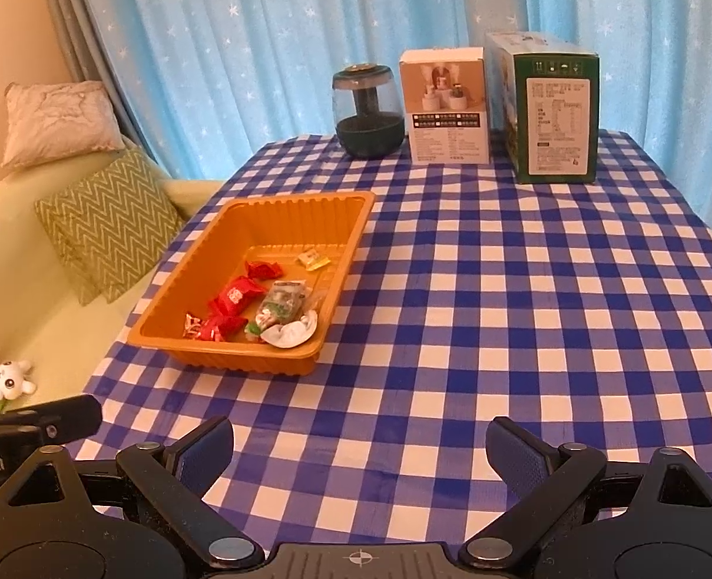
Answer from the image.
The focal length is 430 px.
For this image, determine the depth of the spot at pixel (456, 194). 629 millimetres from the camera.
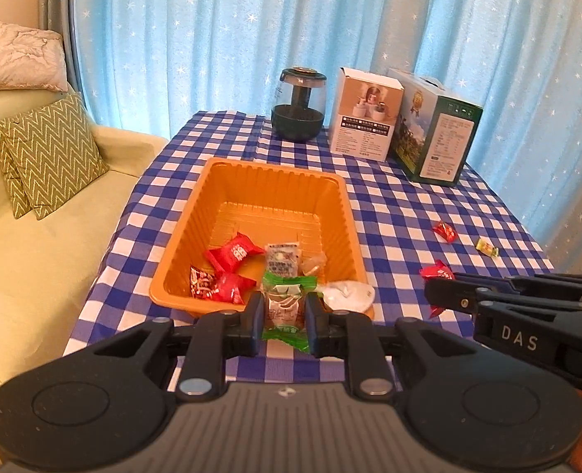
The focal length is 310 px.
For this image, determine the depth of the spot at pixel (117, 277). 341 millimetres from the camera.
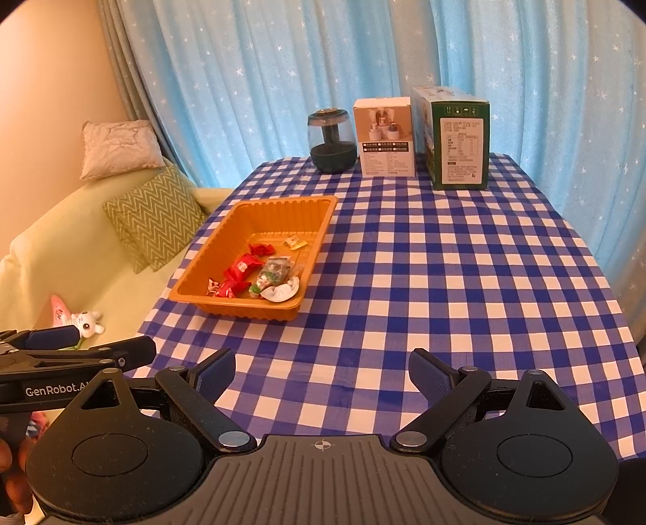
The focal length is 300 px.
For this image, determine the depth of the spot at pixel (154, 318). 478 millimetres from the camera.
